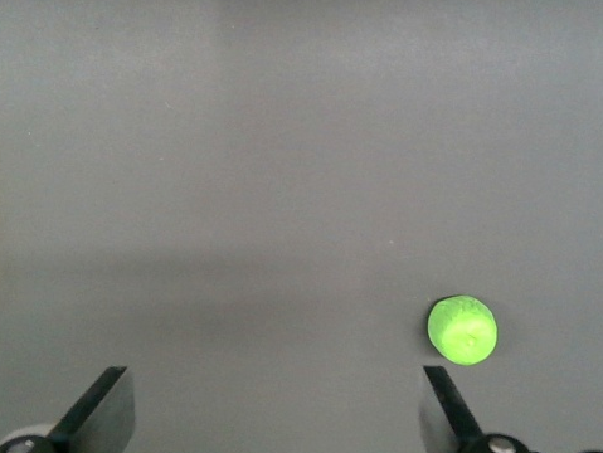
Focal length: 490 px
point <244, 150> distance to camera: 22.6 in
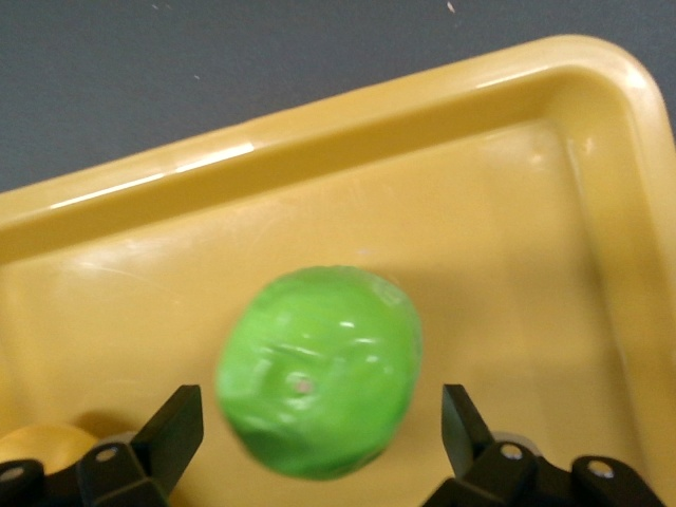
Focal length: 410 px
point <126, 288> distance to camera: 7.8 in
